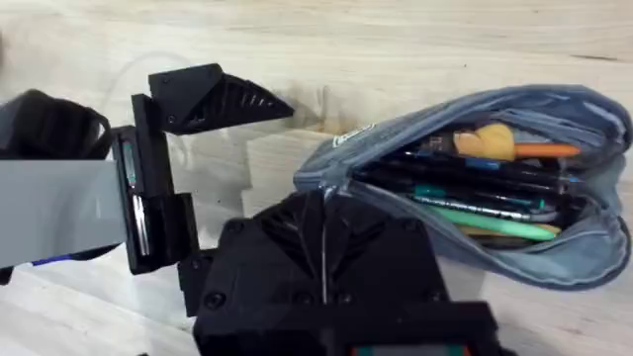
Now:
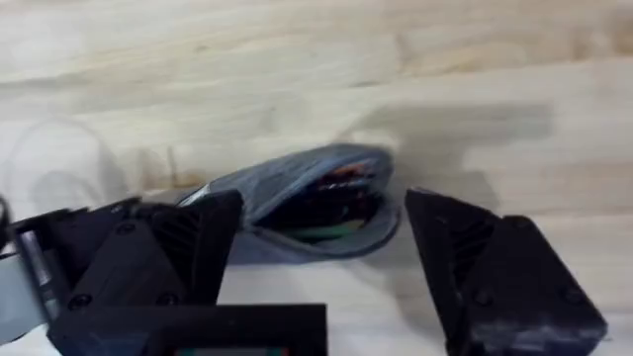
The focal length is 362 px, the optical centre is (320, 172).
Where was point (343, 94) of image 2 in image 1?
[564, 65]
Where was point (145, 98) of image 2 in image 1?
[313, 27]
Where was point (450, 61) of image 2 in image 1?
out of view
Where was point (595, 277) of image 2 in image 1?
out of view
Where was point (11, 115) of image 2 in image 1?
[163, 20]
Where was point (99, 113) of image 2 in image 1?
[256, 34]
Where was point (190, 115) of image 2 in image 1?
[361, 55]
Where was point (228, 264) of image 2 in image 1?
hidden
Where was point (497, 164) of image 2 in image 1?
out of view
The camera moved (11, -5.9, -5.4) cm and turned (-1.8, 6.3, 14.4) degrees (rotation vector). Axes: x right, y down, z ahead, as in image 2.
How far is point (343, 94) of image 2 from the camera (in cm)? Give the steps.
In image 1: (564, 65)
Lens distortion: small
Without the rotation = (564, 65) rotated by (1.8, -6.3, -14.4) degrees = (480, 9)
Parallax in x = 480 − 343 = 137 px
Pixels from centre = 480 − 320 = 160 px
Depth = (focal length × move right − pixels from centre × move ahead) ÷ parallax = (362 × 11 − 160 × (-5.4)) ÷ 137 = (3982 − (-864)) ÷ 137 = 4846 ÷ 137 = 35.4 cm
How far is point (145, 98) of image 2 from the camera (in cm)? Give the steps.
In image 1: (313, 27)
Lens distortion: small
Without the rotation = (313, 27) rotated by (1.8, -6.3, -14.4) degrees = (235, 23)
Parallax in x = 235 − 145 = 90 px
Pixels from centre = 235 − 320 = -85 px
Depth = (focal length × move right − pixels from centre × move ahead) ÷ parallax = (362 × 11 − (-85) × (-5.4)) ÷ 90 = (3982 − 459) ÷ 90 = 3523 ÷ 90 = 39.1 cm
